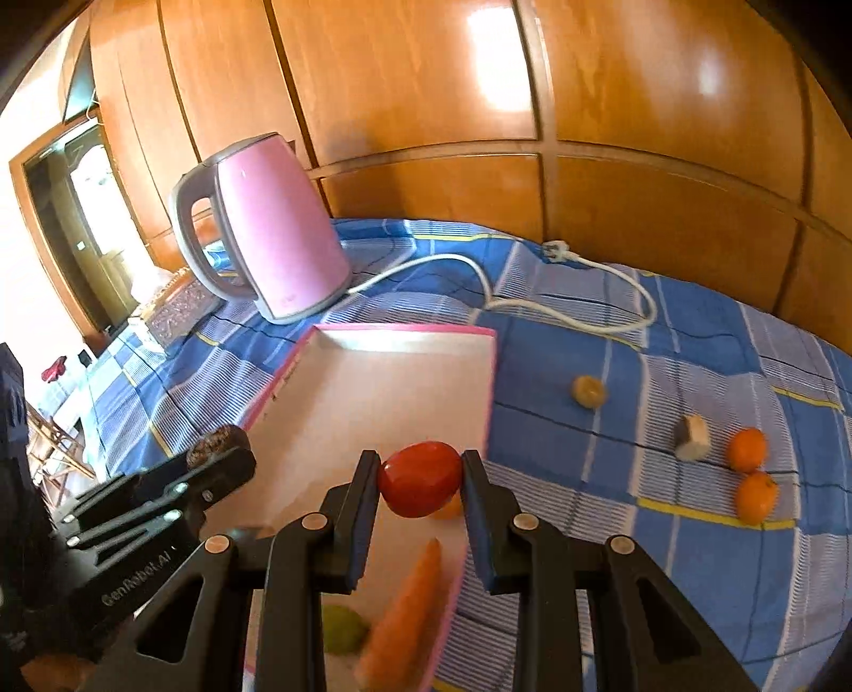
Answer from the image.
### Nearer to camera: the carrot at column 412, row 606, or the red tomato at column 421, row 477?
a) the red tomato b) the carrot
a

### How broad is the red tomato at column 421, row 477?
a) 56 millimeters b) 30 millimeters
b

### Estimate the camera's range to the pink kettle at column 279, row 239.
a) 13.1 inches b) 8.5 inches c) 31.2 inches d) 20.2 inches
a

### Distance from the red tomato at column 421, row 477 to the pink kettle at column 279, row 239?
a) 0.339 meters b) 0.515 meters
a

